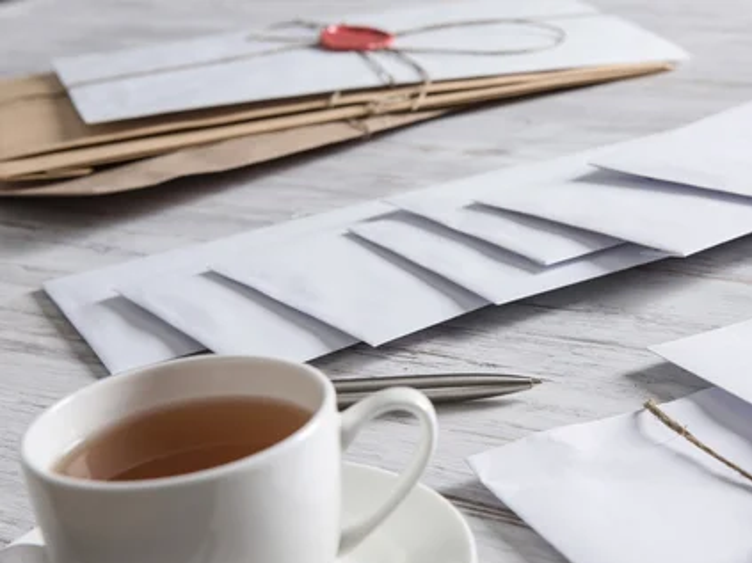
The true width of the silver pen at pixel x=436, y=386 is 0.4 inches.
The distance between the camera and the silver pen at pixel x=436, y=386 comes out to 24.5 inches.
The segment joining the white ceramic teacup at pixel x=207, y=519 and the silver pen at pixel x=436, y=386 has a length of 5.7 inches.
